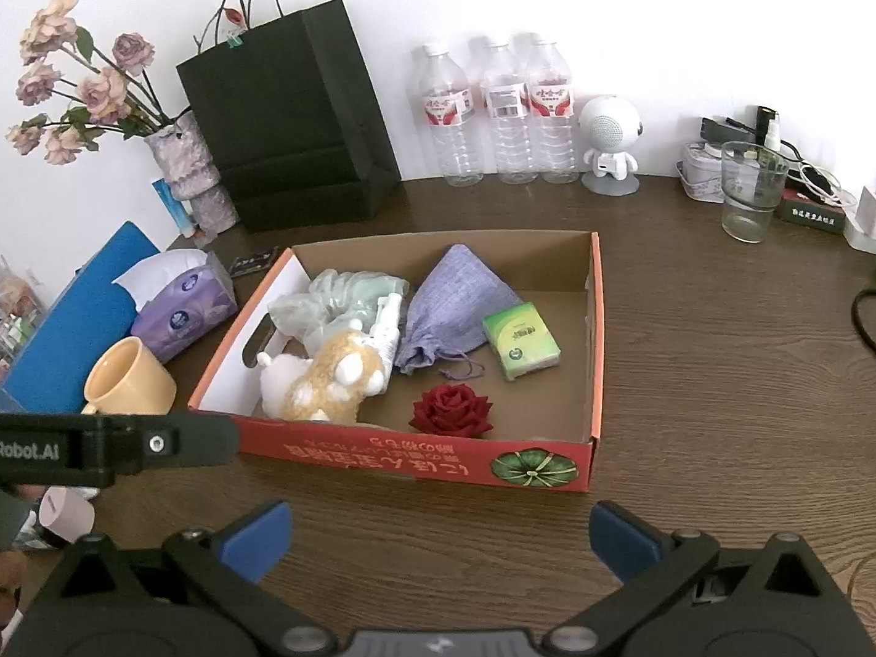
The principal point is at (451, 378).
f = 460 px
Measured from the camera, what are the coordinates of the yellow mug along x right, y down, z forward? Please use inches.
(-13.3, -0.7, 16.2)

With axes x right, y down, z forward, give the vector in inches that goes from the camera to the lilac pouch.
(0.2, -3.1, 16.1)

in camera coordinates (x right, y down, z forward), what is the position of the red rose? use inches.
(0.3, 0.4, 13.5)

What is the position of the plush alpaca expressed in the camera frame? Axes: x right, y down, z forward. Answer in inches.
(-3.6, -0.4, 13.7)

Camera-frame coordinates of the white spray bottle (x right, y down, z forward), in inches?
(-2.0, -2.5, 16.2)

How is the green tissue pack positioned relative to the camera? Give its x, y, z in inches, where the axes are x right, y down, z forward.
(2.6, -1.9, 15.4)

